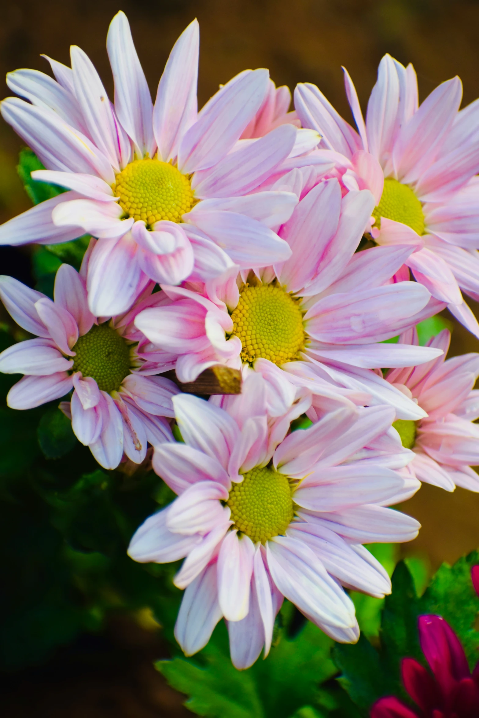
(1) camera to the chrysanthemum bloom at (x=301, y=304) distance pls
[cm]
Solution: 18.1
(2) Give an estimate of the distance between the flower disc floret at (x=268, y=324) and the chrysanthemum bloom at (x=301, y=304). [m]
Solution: 0.010
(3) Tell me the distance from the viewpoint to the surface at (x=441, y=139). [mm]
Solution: 189
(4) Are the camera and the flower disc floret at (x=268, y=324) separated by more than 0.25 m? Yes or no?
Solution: no
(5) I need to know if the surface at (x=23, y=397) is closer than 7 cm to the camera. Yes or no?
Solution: no
